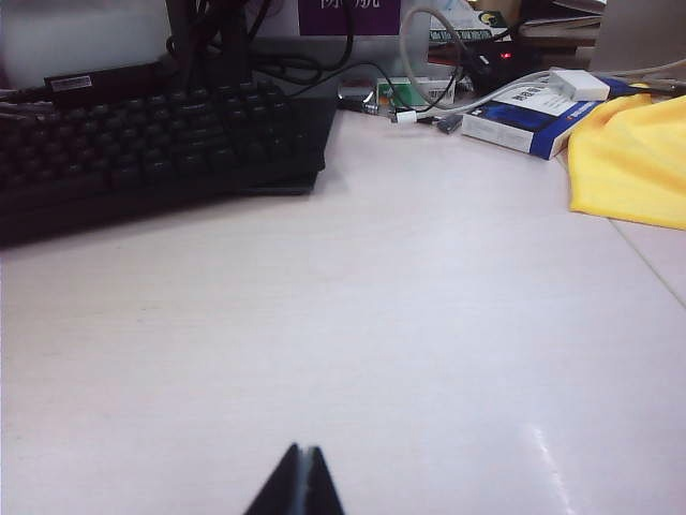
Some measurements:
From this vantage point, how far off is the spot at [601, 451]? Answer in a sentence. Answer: It's roughly 22.6 centimeters from the lens.
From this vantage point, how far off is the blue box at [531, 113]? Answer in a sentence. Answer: It's roughly 49.8 centimeters from the lens.
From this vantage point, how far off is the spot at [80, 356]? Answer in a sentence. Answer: It's roughly 27.8 centimeters from the lens.
